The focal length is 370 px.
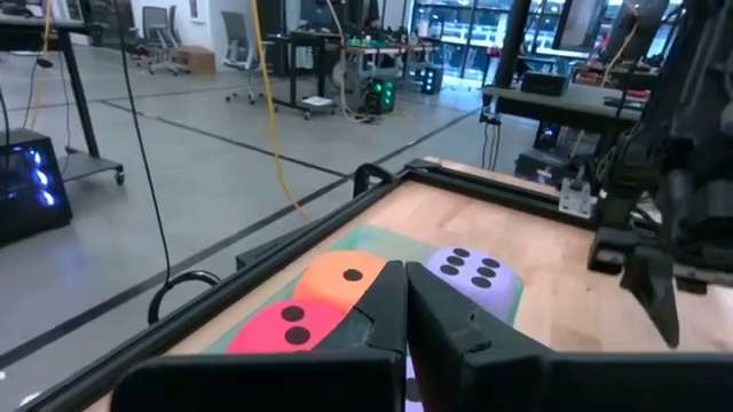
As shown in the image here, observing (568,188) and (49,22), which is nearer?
(568,188)

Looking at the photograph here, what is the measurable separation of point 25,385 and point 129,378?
67.42 inches

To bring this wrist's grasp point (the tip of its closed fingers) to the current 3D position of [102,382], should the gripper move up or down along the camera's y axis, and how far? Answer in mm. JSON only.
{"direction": "down", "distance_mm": 115}

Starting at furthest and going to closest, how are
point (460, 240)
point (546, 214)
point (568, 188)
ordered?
point (568, 188) → point (546, 214) → point (460, 240)

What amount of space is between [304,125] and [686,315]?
13.701 feet

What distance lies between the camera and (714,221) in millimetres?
309

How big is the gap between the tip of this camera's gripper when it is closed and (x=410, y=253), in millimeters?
288

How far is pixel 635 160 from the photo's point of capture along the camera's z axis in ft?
1.814

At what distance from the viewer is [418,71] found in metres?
5.827

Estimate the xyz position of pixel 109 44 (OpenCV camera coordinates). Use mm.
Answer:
(-4547, -2910, 6409)

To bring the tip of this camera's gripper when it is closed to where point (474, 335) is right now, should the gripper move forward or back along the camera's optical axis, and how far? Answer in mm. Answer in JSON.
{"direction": "back", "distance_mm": 46}

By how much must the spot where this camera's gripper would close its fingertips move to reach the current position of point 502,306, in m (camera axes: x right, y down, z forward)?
(0.099, 0.060, 0.195)

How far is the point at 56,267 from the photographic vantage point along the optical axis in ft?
5.690

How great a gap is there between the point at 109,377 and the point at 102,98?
528.2 centimetres

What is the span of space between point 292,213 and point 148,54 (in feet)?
17.083

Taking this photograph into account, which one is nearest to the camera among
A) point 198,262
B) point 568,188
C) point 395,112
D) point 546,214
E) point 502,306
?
point 502,306

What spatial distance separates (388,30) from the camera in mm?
5145

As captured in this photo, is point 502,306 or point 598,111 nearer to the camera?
point 502,306

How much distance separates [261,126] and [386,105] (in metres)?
1.794

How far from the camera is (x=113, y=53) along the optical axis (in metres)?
6.527

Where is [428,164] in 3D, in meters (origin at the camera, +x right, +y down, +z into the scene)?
(0.128, -0.100, 0.801)

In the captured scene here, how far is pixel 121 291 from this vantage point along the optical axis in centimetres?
163.8

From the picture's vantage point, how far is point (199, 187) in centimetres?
263.9

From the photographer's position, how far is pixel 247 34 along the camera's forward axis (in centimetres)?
561.6

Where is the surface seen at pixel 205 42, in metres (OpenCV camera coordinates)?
(-2.613, -2.671, 5.865)

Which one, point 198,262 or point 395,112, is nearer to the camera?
point 198,262

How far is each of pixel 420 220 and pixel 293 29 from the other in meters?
5.040
